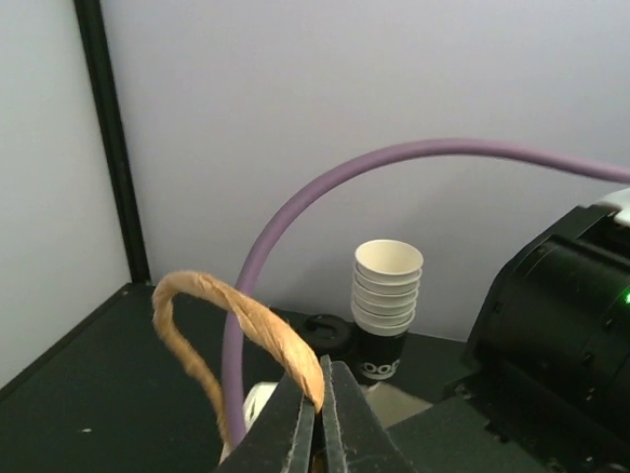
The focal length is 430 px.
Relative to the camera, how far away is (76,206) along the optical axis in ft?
2.30

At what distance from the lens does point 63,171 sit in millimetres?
664

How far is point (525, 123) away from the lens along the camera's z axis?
584 mm

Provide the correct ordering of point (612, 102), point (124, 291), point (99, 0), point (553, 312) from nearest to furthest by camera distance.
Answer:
point (553, 312) < point (612, 102) < point (99, 0) < point (124, 291)

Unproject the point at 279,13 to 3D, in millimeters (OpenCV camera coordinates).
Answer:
(-51, -318, 602)

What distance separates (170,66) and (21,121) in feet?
0.75

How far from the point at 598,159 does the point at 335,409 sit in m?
0.66

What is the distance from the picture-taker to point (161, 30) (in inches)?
25.78

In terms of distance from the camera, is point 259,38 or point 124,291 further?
point 124,291

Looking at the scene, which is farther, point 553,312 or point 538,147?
point 538,147

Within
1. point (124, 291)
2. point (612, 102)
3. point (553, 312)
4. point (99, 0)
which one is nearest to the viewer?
point (553, 312)

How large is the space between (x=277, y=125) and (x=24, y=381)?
53.3cm

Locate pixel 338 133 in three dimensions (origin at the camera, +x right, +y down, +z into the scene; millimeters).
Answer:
(37, -159, 657)

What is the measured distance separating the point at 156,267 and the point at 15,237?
0.30 m

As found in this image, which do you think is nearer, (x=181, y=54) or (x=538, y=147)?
(x=538, y=147)

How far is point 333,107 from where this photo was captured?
0.64m

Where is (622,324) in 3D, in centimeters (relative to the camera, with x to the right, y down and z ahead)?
(10.0, 2.9, 13.5)

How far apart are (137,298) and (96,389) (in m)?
0.22

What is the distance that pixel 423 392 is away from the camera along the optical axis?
60.0 cm

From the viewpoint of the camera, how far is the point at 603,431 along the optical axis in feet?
0.47

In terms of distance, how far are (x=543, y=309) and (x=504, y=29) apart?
513 mm

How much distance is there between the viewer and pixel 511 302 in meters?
0.16

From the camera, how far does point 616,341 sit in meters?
0.14
